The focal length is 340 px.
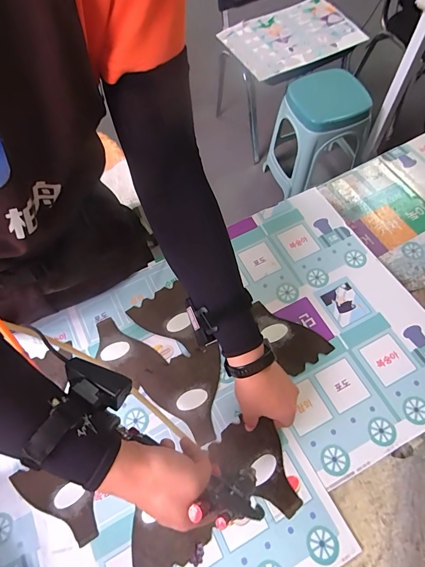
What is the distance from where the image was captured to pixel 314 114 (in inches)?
49.50

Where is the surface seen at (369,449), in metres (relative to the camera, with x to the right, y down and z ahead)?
(0.225, 0.238, 0.483)

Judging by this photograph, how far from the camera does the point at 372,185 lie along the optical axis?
71.6 centimetres

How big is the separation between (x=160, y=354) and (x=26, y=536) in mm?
305

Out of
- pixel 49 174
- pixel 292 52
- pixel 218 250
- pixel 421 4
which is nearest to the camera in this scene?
pixel 49 174

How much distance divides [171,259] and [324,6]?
1.73 meters

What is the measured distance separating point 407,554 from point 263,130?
1571 mm

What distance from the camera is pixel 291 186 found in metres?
1.48

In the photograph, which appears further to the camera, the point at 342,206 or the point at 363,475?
the point at 342,206

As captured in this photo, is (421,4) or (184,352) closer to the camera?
(184,352)

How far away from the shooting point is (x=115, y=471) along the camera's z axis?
306 mm

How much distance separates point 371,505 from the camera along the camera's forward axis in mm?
448

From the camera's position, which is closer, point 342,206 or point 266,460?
point 266,460

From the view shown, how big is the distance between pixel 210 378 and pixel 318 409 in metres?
0.17

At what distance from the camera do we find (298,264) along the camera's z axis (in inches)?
24.74

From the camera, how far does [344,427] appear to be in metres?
0.50

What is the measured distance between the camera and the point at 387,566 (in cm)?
40.7

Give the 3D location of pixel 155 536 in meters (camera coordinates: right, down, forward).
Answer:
(-0.077, 0.339, 0.450)

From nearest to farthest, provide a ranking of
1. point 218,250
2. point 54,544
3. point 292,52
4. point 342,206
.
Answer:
point 218,250 → point 54,544 → point 342,206 → point 292,52

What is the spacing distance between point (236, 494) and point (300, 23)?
1819 millimetres

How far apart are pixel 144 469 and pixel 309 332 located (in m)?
0.35

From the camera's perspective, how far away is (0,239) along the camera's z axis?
310 mm

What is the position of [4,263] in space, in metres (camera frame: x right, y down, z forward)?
(-0.245, -0.023, 0.394)
